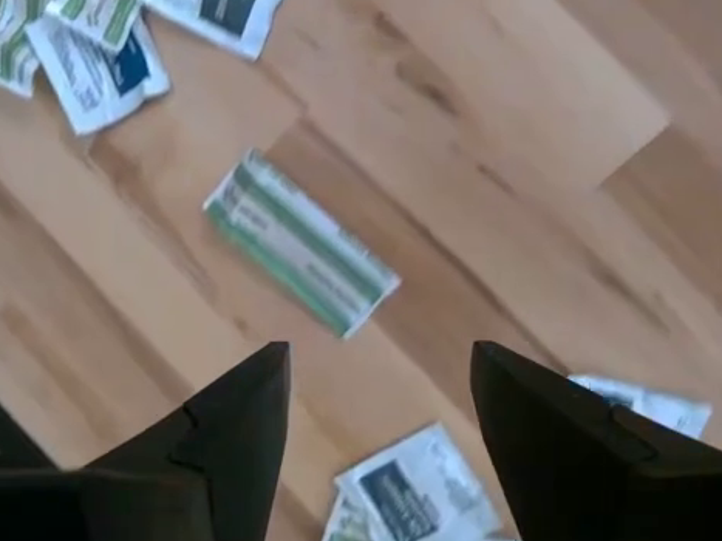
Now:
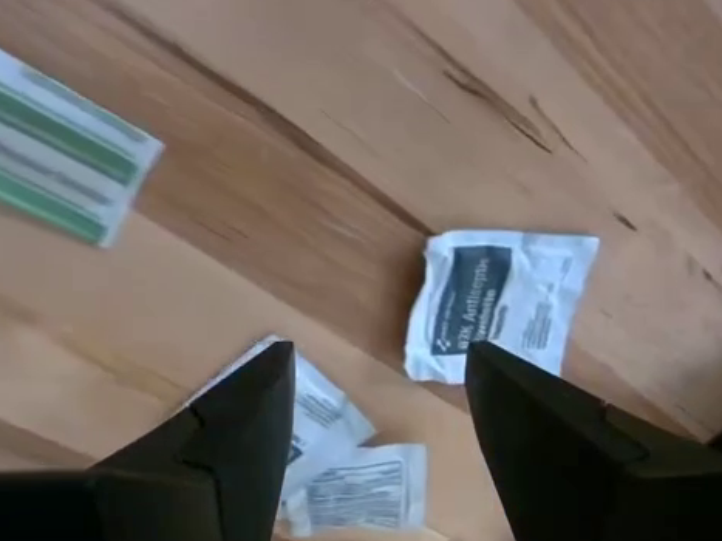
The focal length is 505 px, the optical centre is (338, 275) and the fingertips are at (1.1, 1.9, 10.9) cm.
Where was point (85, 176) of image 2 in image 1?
[350, 293]
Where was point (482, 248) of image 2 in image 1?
[610, 392]
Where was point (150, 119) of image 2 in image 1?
[398, 267]
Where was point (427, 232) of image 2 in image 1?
[567, 372]
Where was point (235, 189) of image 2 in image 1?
[438, 318]
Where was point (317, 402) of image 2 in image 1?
[459, 488]
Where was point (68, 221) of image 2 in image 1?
[332, 319]
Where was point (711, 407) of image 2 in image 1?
out of view
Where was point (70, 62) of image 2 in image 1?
[364, 230]
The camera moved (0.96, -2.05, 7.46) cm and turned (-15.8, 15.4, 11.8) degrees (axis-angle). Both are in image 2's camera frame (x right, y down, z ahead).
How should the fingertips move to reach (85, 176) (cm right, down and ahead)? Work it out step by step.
Same point in image 1: (350, 293)
Lens distortion: small
Corrected for the turn = (350, 293) rotated by (15.8, -15.4, -11.8) degrees = (199, 162)
Disparity in x = 199 - 85 = 114 px
Pixels from centre = 199 - 338 = -139 px
Depth = (focal length * move right - pixels from centre * move ahead) / disparity = (505 * 0.96 - (-139) * 7.46) / 114 = (484.8 - (-1036.94)) / 114 = 1521.74 / 114 = 13.3 cm
Right of the camera = (x - centre x) * depth / focal length = (85 - 338) * 13.3 / 505 = -6.7 cm
Down from the camera = (y - centre y) * depth / focal length = (176 - 275) * 13.3 / 505 = -2.6 cm
Offset = (right, down, depth) - fingertips = (-6.7, -2.6, 13.3) - (1.1, 1.9, 10.9) = (-7.8, -4.5, 2.4) cm
Between the fingers? no
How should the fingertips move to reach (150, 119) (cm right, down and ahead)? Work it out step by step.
Same point in image 1: (398, 267)
Lens distortion: small
Corrected for the turn = (398, 267) rotated by (15.8, -15.4, -11.8) degrees = (243, 125)
Disparity in x = 243 - 150 = 93 px
Pixels from centre = 243 - 338 = -95 px
Depth = (focal length * move right - pixels from centre * move ahead) / disparity = (505 * 0.96 - (-95) * 7.46) / 93 = (484.8 - (-708.7)) / 93 = 1193.5 / 93 = 12.8 cm
Right of the camera = (x - centre x) * depth / focal length = (150 - 338) * 12.8 / 505 = -4.8 cm
Down from the camera = (y - centre y) * depth / focal length = (119 - 275) * 12.8 / 505 = -4.0 cm
Offset = (right, down, depth) - fingertips = (-4.8, -4.0, 12.8) - (1.1, 1.9, 10.9) = (-5.9, -5.9, 1.9) cm
Between the fingers? no
